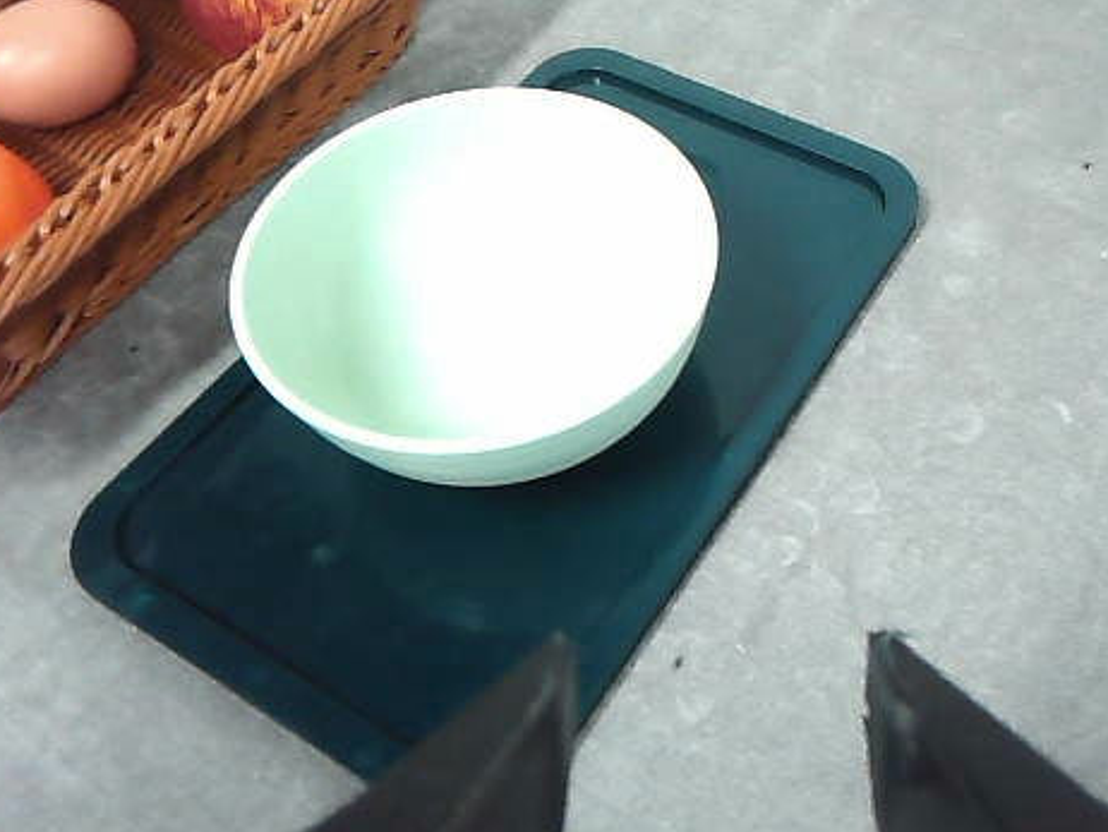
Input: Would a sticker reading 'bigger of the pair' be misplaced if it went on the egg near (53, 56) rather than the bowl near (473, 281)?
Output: yes
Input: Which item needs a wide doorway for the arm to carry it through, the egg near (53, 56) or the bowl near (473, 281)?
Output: the bowl
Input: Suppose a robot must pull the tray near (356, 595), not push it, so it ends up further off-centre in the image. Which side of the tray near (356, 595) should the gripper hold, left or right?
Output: left
